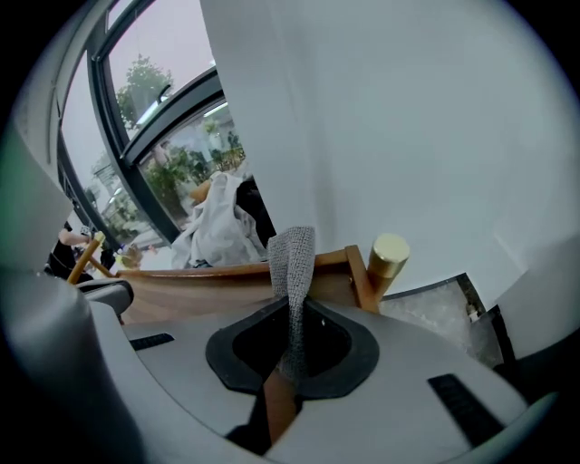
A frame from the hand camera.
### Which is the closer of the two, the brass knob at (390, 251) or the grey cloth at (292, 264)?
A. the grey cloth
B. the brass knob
B

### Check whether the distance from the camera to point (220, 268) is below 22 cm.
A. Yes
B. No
A

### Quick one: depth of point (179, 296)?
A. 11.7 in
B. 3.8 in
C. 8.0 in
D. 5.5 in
D

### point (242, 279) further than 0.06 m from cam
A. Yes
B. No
A

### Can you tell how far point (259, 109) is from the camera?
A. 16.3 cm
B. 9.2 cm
A

